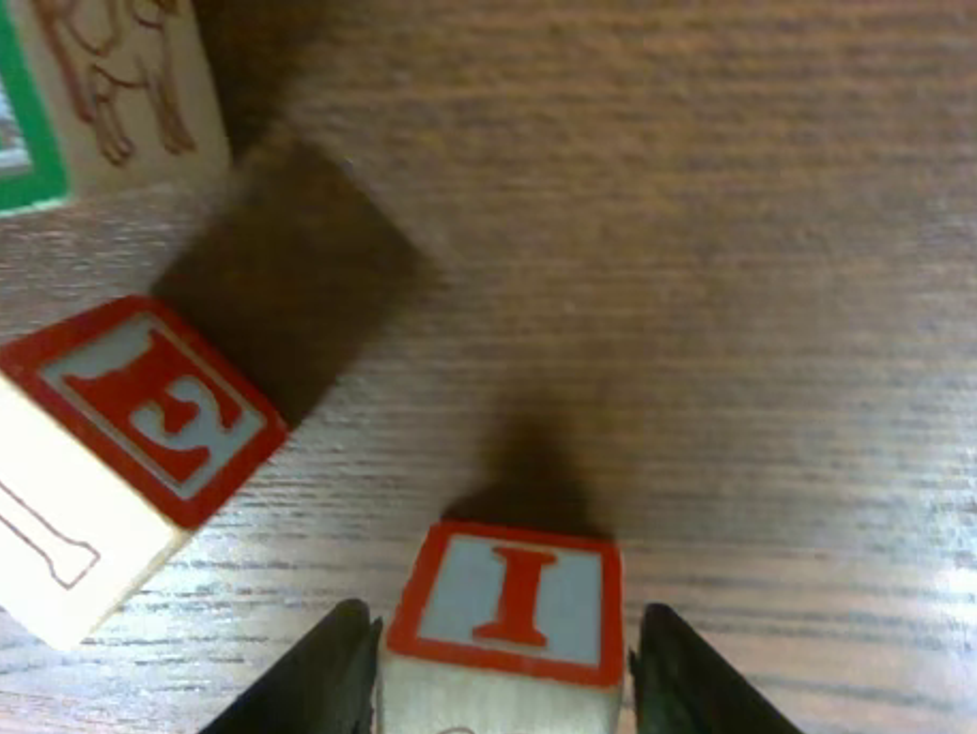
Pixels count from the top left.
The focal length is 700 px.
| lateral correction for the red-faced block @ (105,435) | 4.6 cm to the left |
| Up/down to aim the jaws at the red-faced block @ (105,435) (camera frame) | Up |
